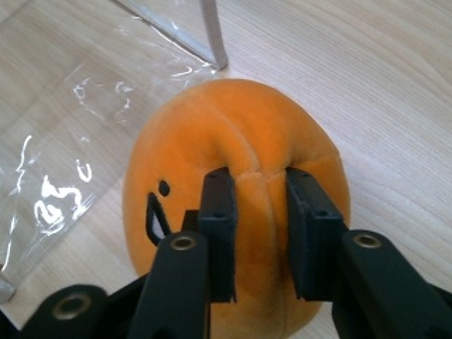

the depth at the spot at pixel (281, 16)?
26.3 cm.
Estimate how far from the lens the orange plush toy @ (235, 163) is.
9.3 cm.
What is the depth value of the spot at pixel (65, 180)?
24.5 cm.
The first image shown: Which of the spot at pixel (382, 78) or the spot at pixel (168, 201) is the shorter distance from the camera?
The spot at pixel (168, 201).
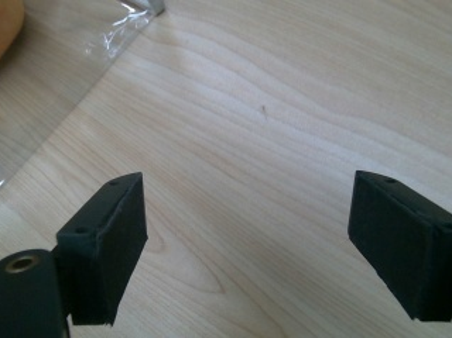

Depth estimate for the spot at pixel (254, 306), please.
15.7 cm.
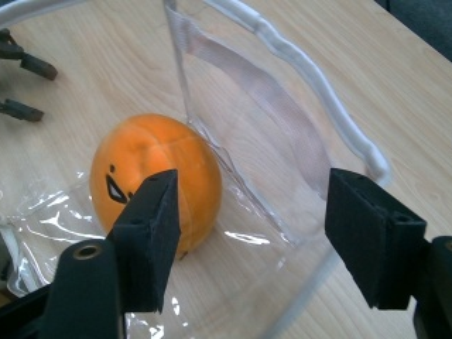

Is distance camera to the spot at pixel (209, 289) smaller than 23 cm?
No.
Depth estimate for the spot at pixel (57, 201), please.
34.3 cm.
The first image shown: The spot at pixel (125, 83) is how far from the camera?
26.2 cm.
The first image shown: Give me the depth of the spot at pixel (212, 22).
21.6 cm.
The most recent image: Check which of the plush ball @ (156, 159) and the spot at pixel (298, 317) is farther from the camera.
The spot at pixel (298, 317).
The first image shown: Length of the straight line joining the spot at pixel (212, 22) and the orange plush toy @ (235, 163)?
16.0 cm.
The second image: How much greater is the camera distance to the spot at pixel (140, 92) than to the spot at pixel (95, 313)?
13.6 cm.
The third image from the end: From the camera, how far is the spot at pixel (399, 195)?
21.7 cm.
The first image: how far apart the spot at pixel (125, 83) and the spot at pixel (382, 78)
21.1 cm.
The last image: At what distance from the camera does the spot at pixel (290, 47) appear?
17.0 cm.
